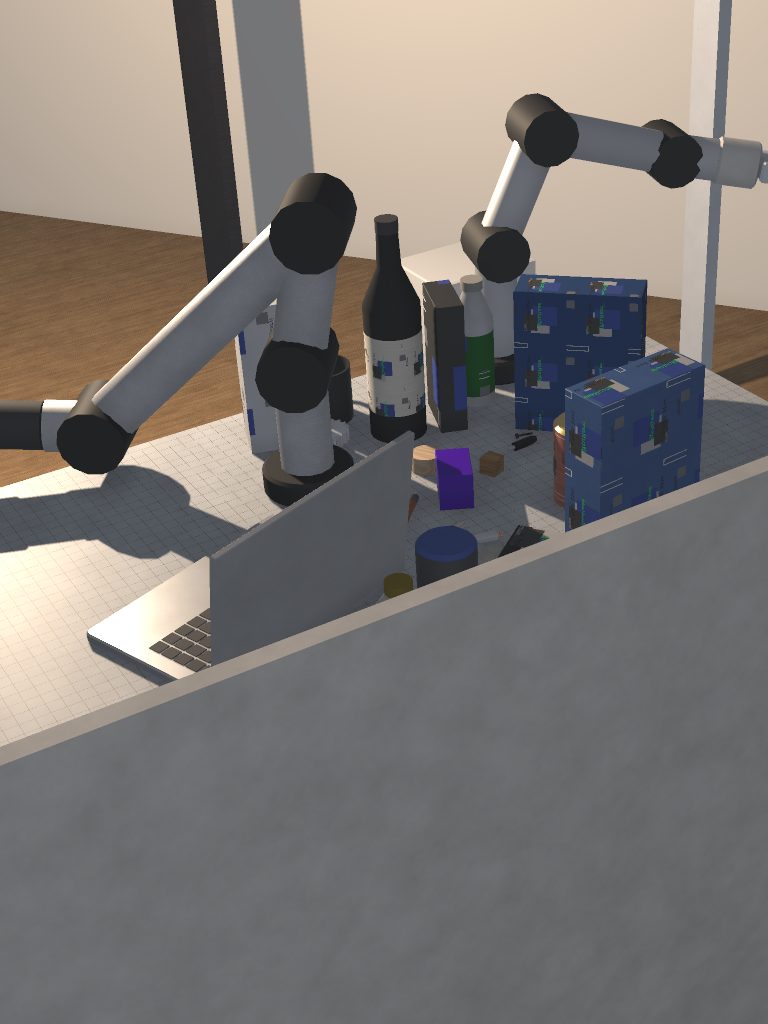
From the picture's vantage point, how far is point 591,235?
4.570 metres

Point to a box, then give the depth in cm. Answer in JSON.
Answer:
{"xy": [445, 355], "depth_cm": 204.7}

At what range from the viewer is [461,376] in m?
2.067

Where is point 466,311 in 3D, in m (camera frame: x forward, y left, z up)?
(2.100, -0.110, 0.268)

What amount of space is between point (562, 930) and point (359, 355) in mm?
2968

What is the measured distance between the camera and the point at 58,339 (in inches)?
179.63

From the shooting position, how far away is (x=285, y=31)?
468.1 centimetres

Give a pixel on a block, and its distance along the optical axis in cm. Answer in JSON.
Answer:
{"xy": [454, 479], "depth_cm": 191.2}

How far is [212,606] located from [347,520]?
19.8cm

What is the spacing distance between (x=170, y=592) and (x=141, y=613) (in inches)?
1.91

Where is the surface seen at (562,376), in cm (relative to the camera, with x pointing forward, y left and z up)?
(204.5, -23.3, 17.7)

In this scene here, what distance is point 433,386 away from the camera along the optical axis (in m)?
2.114

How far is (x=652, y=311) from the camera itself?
448.8 cm

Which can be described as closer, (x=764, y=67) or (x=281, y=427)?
(x=281, y=427)

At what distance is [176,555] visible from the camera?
6.176 ft

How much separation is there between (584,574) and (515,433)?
2.604 ft

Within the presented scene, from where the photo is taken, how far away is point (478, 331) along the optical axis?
210.6cm

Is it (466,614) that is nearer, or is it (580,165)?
(466,614)

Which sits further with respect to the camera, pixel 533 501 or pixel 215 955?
pixel 533 501
